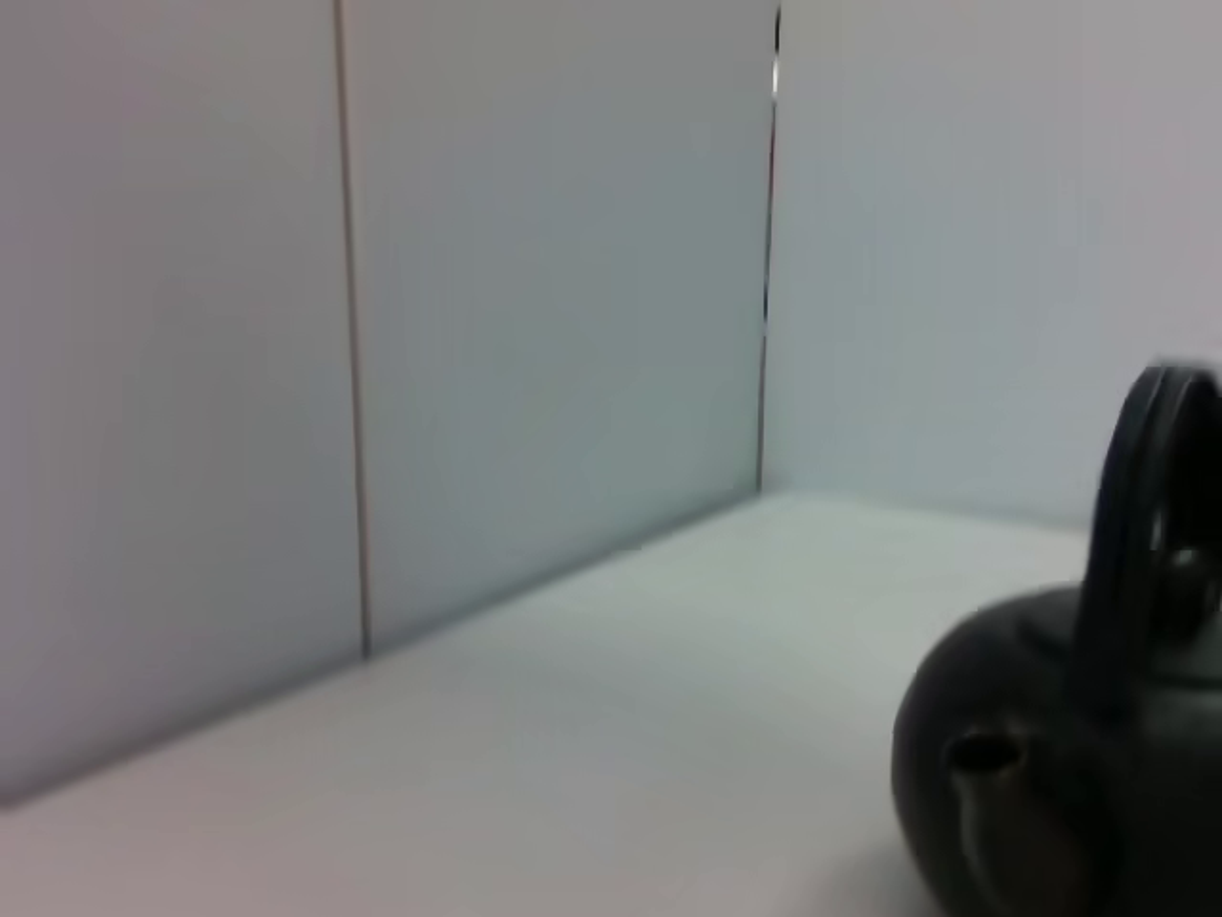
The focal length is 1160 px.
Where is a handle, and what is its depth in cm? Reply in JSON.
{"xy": [1169, 411], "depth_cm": 28.8}
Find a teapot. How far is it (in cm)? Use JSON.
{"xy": [1058, 744], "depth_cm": 27.4}
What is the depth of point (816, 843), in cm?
38.3
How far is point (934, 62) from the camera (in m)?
0.74
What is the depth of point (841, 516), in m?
0.82
